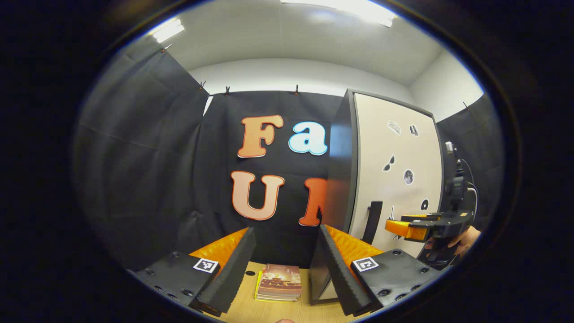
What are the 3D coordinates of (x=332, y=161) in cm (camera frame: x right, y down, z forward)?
(19.6, -0.8, 58.4)

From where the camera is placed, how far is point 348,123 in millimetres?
366

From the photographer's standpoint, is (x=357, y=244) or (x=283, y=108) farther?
(x=283, y=108)

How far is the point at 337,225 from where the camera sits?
0.352 meters

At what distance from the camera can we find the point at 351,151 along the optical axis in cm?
32.7

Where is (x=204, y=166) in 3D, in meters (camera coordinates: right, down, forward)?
(-0.513, 0.023, 0.801)

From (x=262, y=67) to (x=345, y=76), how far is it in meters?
1.140

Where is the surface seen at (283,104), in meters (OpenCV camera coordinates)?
(-0.020, -0.459, 0.912)

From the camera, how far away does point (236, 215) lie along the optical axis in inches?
30.41

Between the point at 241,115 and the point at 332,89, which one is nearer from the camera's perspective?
the point at 241,115

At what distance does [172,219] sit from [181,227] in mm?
86

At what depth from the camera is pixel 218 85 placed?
1542mm

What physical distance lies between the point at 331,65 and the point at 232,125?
1.739m

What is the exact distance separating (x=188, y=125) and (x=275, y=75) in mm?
1352

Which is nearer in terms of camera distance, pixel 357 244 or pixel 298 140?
pixel 357 244

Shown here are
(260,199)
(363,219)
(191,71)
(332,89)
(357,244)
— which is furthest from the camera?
(191,71)

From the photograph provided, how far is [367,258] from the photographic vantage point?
0.203 feet

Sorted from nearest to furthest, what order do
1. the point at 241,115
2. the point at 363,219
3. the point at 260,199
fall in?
the point at 363,219 → the point at 260,199 → the point at 241,115

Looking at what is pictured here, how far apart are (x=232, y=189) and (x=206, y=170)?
0.222 metres

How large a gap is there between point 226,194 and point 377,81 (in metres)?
2.361

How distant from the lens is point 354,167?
318 millimetres

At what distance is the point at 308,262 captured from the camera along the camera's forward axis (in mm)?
663

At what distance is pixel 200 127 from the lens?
0.857 m
